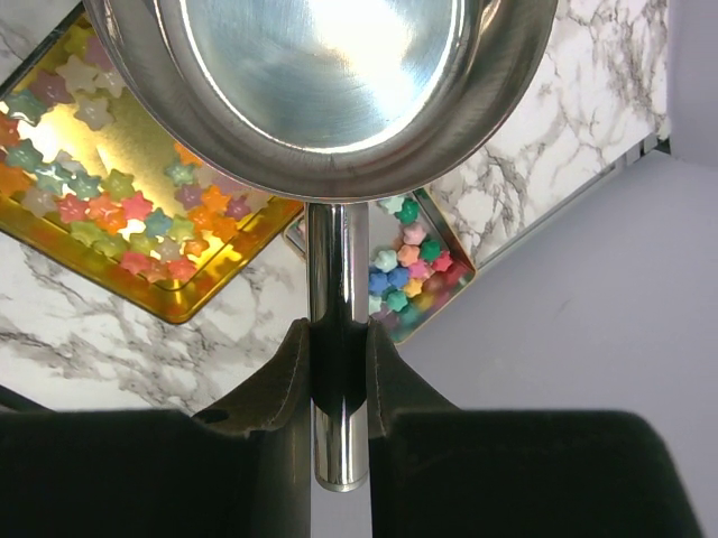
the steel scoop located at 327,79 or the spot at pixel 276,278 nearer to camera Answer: steel scoop located at 327,79
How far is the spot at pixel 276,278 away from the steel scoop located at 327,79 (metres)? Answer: 0.302
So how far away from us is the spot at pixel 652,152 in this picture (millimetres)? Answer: 590
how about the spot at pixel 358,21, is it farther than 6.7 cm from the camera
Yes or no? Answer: Yes.
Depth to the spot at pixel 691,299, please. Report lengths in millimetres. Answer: 439
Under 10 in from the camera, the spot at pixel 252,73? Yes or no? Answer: Yes.
